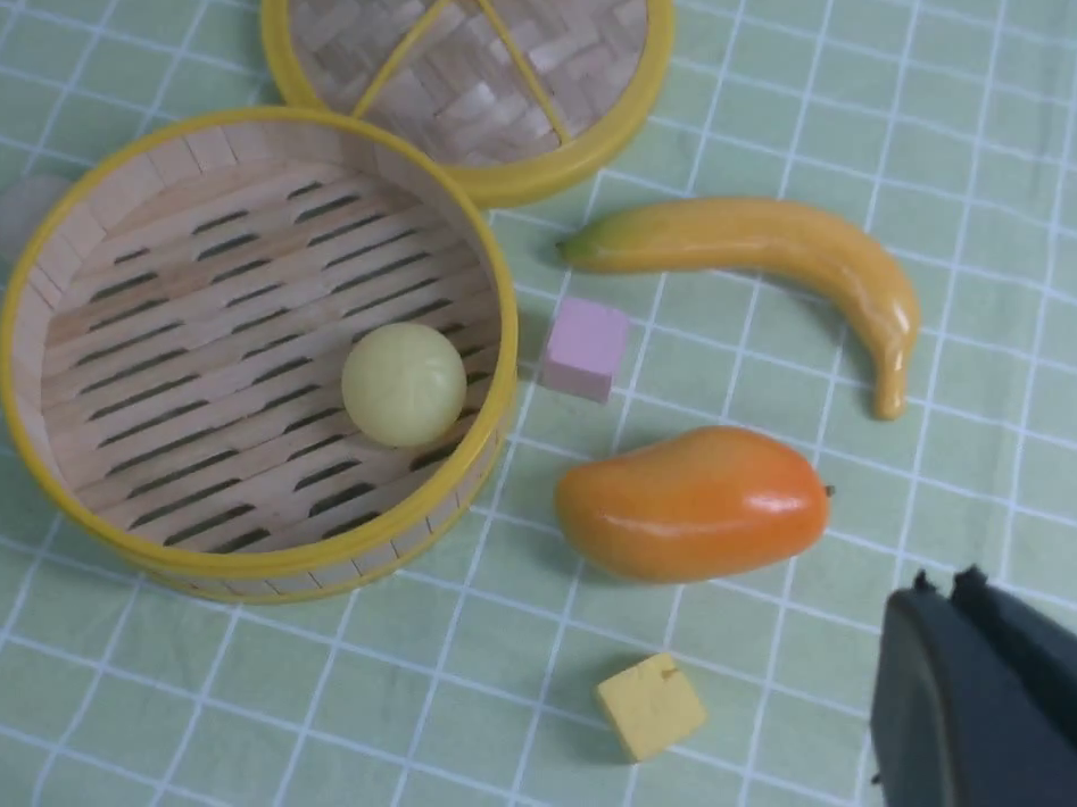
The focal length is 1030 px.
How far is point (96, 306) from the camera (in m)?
0.492
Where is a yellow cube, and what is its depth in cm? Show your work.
Location: (649, 702)
Edge pixels: (613, 726), (690, 685)
Span in the image = √((690 − 613)² + (726 − 685)²) = 87 px
Actual span ≈ 3.7 cm
Distance from the camera = focal length × actual span ÷ span in the image = 1030 × 3.7 ÷ 87 = 43.8 cm
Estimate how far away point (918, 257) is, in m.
0.538
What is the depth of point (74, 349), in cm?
48.3
